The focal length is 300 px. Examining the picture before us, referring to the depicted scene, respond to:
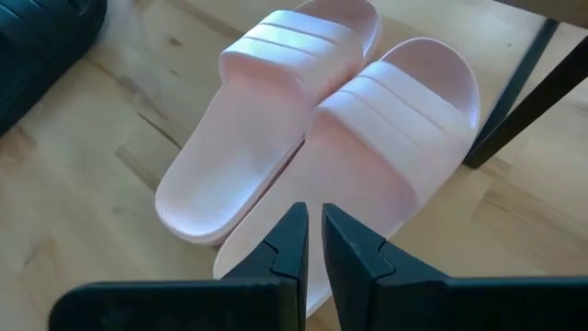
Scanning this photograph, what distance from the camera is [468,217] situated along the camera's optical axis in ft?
0.705

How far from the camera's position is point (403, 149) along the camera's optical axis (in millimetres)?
181

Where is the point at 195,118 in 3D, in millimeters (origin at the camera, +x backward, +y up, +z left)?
(-283, 45, 92)

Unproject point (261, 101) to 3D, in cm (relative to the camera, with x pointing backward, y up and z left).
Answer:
(-23.1, 4.9, 2.4)

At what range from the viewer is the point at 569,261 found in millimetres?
195

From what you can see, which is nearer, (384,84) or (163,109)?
(384,84)

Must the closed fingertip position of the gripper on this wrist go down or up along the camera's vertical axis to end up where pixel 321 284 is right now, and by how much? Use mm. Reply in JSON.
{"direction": "down", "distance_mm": 57}

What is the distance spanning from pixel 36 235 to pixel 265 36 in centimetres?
27.3

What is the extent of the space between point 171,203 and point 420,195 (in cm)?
17.1

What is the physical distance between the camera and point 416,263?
63mm

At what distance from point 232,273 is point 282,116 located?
17.6 cm

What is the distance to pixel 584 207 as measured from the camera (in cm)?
20.4

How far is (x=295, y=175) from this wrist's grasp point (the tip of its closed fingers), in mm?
103

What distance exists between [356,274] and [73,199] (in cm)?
30.4

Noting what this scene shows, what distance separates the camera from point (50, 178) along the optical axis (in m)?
0.290

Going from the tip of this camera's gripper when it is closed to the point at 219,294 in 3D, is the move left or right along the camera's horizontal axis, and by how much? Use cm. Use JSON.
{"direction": "left", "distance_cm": 1.9}

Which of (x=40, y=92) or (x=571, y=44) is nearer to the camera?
(x=571, y=44)

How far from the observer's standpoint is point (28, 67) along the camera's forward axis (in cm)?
30.5

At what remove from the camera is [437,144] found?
18.5 centimetres

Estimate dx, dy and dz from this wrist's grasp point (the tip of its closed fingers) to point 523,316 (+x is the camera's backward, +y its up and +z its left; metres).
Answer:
(0.073, 0.000, -0.018)

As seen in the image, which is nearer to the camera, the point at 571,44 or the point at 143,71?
the point at 571,44

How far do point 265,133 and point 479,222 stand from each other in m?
0.169

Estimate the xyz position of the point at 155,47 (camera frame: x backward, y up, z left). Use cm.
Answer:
(-32.4, 12.8, 15.0)

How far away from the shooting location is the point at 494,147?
0.185 metres

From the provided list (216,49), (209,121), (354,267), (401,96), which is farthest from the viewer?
(216,49)

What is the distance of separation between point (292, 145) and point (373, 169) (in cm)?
6.3

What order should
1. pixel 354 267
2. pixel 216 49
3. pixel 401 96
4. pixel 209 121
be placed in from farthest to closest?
1. pixel 216 49
2. pixel 209 121
3. pixel 401 96
4. pixel 354 267
